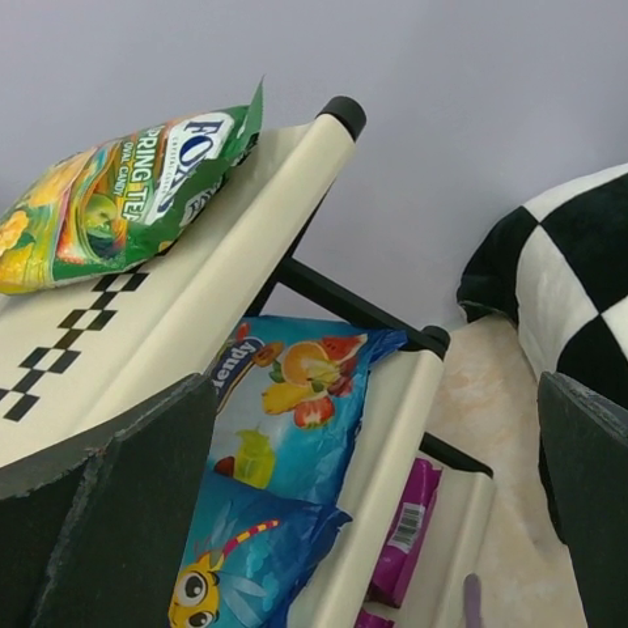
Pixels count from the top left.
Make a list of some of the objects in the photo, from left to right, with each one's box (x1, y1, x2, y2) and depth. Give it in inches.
- blue candy bag: [167, 472, 351, 628]; 12.5 in
- blue candy bag: [208, 317, 406, 504]; 16.6 in
- pink snack package: [368, 458, 442, 608]; 19.4 in

